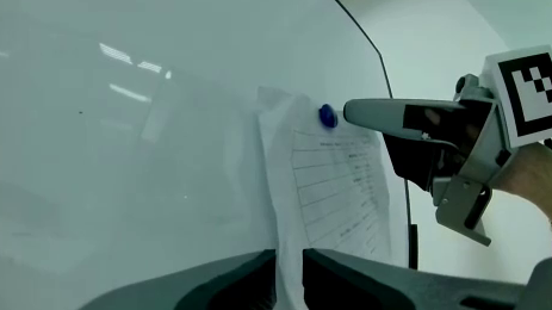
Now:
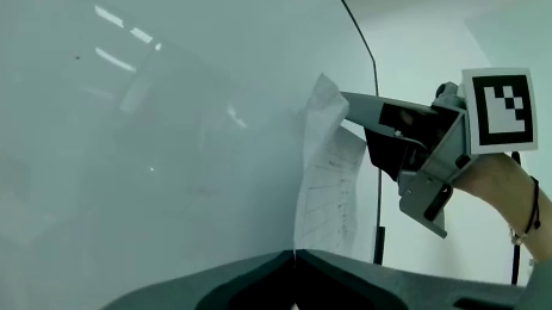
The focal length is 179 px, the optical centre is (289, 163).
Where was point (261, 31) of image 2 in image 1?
[258, 50]
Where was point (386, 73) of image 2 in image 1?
[394, 67]
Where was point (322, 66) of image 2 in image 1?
[329, 72]
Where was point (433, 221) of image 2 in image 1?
[473, 228]
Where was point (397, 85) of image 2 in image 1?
[406, 79]
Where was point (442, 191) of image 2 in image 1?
[481, 194]
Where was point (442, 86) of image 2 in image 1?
[462, 79]
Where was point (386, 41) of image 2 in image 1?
[389, 32]
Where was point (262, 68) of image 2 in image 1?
[265, 91]
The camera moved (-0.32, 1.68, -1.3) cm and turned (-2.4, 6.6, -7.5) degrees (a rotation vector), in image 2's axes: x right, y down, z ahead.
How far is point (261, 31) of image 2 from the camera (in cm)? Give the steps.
Same point in image 1: (258, 50)
Lens distortion: too large to triangulate
Depth ≈ 15.3 cm
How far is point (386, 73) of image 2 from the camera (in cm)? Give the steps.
Same point in image 1: (394, 67)
Lens distortion: too large to triangulate
Depth ≈ 109.0 cm
